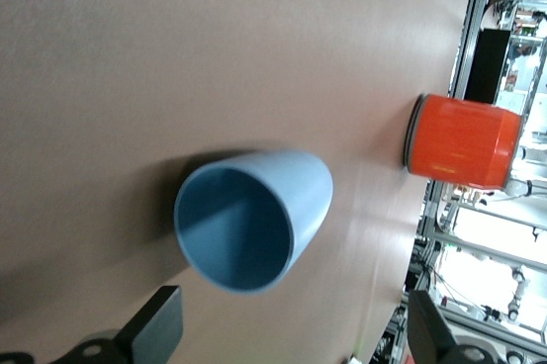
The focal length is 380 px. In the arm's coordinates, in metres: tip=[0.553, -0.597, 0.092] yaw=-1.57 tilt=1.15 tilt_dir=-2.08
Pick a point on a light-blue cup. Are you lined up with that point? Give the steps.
Light-blue cup: at (249, 211)
Where the gripper would land if it went straight down: (136, 242)
Gap right in the image ≈ 0.076 m
Gap up in the image ≈ -0.028 m, ignoring height (the point only appears above the landing spot because of the viewpoint)
Image right, in the arm's axes = (cos(yaw), sin(yaw)) = (cos(-1.57), sin(-1.57)) = (0.001, -1.000)
Image up, in the arm's axes = (-sin(yaw), cos(yaw)) = (1.000, 0.001)
Move = gap right × image right + gap up × image up = 0.076 × (0.001, -1.000) + (-0.028) × (1.000, 0.001) = (-0.028, -0.076) m
Target = tip + move = (0.553, -0.597) + (-0.028, -0.076) = (0.525, -0.673) m
Length of the move = √((-0.028)² + (-0.076)²) = 0.081 m
Lined up (within 0.02 m)? 0.081 ≥ 0.02, so no
